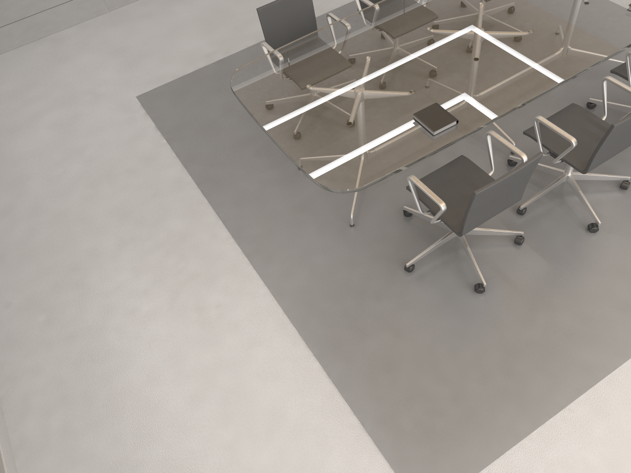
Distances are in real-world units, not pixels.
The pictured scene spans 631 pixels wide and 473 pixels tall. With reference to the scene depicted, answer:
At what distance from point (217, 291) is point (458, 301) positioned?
4.62 feet

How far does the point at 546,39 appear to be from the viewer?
3257 millimetres

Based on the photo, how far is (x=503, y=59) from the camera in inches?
125

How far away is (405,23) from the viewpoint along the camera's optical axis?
3.53 metres

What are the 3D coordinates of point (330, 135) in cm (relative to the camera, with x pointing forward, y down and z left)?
(295, -54, -8)

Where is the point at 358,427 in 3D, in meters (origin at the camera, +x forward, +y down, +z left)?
(2.69, 0.94, -0.21)

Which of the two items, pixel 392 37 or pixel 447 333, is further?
pixel 392 37

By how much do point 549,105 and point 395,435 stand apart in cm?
267

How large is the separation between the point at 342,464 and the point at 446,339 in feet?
2.78

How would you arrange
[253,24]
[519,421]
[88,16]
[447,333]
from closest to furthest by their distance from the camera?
1. [519,421]
2. [447,333]
3. [253,24]
4. [88,16]

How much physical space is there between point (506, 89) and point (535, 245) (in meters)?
0.92

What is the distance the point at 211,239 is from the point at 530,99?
207cm

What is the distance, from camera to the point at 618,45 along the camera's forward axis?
3.15 meters

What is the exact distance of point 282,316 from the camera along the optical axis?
313 cm

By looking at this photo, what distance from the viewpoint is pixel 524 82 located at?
304 centimetres

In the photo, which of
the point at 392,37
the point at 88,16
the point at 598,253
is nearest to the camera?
the point at 598,253

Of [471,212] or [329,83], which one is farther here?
[329,83]

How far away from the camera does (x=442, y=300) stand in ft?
10.1

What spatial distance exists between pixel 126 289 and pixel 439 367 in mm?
1922

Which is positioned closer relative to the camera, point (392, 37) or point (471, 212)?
point (471, 212)

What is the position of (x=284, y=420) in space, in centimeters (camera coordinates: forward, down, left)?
(275, 93, 15)

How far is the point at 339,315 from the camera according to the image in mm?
3084

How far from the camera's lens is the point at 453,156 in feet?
12.3
